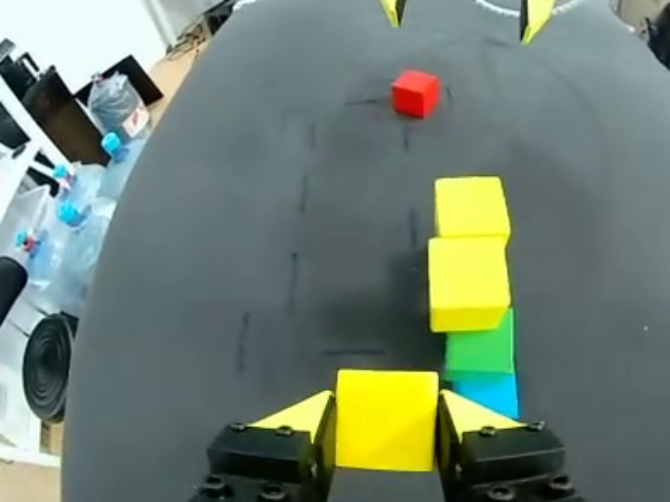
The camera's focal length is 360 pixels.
Q1. From where the camera stands, is the red cube at (415,89) or the end yellow cube at (468,204) closer?
A1. I'd say the end yellow cube.

Q2. how wide the end yellow cube at (468,204) is, in cm?
A2. Best guess: 3.1 centimeters.

Q3. Depth reading at the green cube at (473,353), in cm?
A3. Roughly 14.9 centimeters from the viewpoint.

